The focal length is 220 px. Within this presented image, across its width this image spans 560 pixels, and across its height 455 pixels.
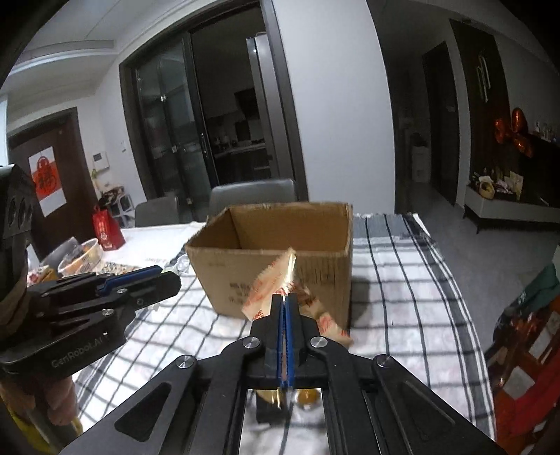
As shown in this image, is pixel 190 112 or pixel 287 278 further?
pixel 190 112

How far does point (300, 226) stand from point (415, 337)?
271mm

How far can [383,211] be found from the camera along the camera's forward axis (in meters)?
1.366

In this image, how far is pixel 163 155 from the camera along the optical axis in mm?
1658

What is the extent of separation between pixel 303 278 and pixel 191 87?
176.2cm

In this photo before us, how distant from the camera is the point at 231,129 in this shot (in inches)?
139.56

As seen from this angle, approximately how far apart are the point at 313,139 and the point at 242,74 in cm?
274.0

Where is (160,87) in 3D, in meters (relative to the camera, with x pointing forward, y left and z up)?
(1.295, 1.071, 1.343)

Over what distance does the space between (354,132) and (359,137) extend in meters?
0.047

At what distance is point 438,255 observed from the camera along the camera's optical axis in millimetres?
391

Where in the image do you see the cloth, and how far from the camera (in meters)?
[403,280], 0.365 meters

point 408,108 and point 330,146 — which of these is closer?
point 330,146

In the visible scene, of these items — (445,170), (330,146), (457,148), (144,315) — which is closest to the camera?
(144,315)

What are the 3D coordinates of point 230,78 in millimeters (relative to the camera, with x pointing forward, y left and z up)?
(2813, 896, 2744)

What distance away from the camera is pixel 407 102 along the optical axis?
2.466m

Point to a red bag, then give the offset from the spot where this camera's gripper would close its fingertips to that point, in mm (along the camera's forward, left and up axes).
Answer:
(107, 228), offset (587, 775, 94)

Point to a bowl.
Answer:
(82, 259)

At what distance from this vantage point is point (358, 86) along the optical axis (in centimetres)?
97.8

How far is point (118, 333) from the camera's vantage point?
0.238 ft

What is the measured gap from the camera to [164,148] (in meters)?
1.622
